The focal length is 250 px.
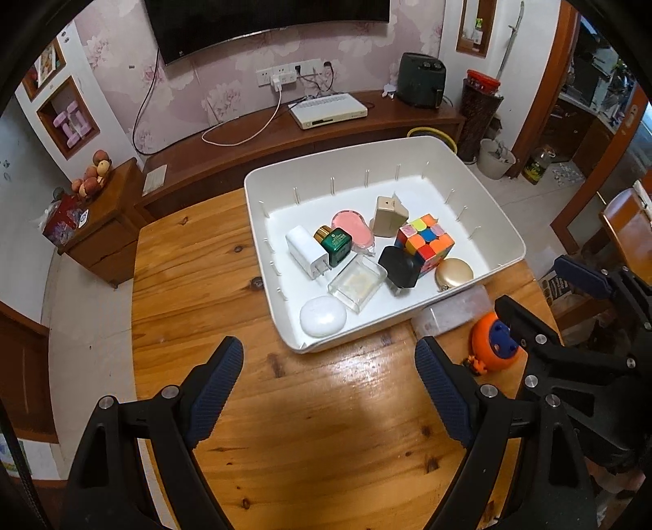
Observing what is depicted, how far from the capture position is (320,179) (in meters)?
0.357

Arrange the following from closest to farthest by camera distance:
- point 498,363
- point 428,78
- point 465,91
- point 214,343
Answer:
point 498,363, point 214,343, point 428,78, point 465,91

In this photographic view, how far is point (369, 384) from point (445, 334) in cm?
11.5

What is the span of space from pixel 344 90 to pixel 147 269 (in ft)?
4.374

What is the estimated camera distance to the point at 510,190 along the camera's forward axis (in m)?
1.261

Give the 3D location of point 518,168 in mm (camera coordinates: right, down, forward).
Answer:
(1297, -710, 1222)

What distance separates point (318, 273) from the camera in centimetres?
31.7

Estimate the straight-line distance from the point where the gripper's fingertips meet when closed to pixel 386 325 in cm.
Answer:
15.4

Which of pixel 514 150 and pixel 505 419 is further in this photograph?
pixel 514 150

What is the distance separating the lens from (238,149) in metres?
0.929

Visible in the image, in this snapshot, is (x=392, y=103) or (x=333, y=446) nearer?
(x=333, y=446)

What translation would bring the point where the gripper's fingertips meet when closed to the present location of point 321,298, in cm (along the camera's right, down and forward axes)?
(-0.7, -0.4, 17.2)

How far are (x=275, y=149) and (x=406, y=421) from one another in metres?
1.017

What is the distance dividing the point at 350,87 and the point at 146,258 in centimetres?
133.6

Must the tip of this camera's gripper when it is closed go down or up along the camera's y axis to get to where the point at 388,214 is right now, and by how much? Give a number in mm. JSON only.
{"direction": "up", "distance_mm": 109}

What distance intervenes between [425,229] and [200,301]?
1.032 feet

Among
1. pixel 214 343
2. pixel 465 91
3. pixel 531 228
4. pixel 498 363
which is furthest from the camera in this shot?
pixel 531 228

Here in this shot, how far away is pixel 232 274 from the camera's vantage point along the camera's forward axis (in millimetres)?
335

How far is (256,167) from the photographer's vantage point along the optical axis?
99.1 cm

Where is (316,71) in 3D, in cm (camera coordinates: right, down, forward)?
(-5.4, -102.7, 97.9)

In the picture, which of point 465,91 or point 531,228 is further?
point 531,228

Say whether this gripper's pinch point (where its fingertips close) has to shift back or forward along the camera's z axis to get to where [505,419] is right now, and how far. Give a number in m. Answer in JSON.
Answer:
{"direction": "back", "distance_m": 0.075}

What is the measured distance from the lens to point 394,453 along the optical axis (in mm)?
226

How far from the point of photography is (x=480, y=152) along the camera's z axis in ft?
4.100

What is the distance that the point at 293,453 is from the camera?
0.757ft

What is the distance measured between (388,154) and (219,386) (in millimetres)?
378

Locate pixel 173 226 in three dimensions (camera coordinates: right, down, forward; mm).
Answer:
(-274, -84, 383)
